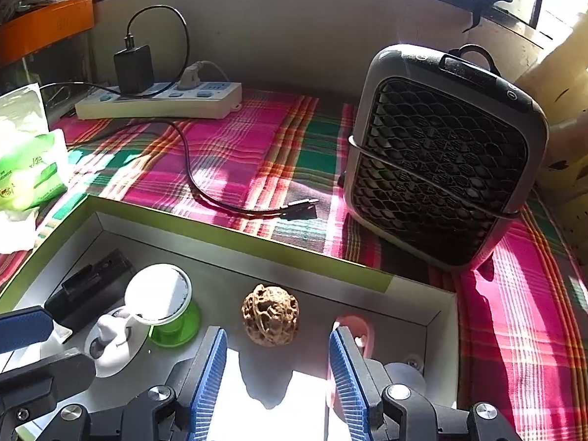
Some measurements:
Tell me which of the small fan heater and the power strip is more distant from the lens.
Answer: power strip
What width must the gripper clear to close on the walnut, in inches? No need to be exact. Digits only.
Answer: 1
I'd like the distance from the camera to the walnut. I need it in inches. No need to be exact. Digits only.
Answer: 6
